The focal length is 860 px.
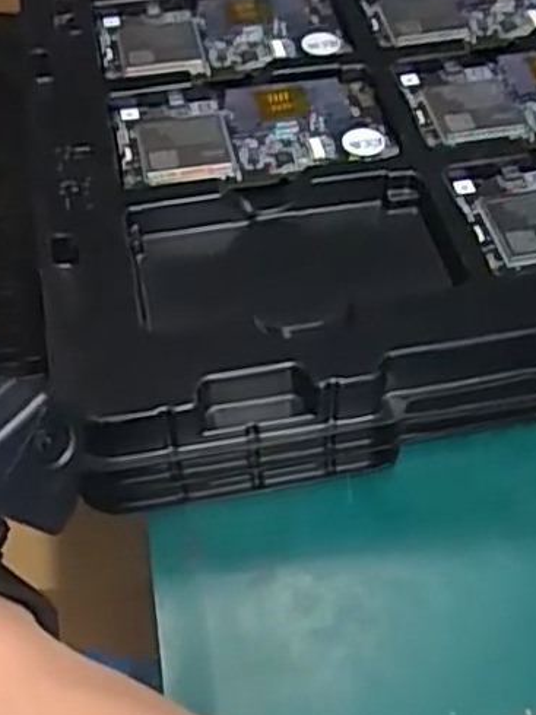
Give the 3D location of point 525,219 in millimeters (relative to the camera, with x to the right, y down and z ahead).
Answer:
(113, -60, 379)

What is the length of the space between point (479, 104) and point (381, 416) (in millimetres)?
193

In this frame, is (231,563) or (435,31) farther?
(435,31)

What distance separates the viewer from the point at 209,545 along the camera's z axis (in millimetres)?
330

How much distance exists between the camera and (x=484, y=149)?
0.408 m

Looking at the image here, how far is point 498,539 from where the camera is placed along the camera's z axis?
324 mm

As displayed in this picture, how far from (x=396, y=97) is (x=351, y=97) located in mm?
23

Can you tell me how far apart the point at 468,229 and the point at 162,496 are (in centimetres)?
17.7

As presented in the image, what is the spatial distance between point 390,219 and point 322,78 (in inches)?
3.52

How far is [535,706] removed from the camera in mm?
280

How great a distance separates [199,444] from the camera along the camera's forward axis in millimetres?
317

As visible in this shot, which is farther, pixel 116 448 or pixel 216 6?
pixel 216 6

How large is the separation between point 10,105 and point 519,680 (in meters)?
0.850

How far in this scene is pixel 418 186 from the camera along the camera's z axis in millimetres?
393

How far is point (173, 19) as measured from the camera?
0.488m

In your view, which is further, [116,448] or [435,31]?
[435,31]

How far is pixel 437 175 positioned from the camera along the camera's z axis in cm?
39.5

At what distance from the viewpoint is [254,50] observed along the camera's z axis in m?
0.464

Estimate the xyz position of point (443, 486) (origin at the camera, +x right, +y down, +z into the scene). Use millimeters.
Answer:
(70, 52, 337)

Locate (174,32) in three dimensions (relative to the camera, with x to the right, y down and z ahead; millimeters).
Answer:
(-49, -171, 479)

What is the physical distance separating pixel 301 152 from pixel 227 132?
0.126ft
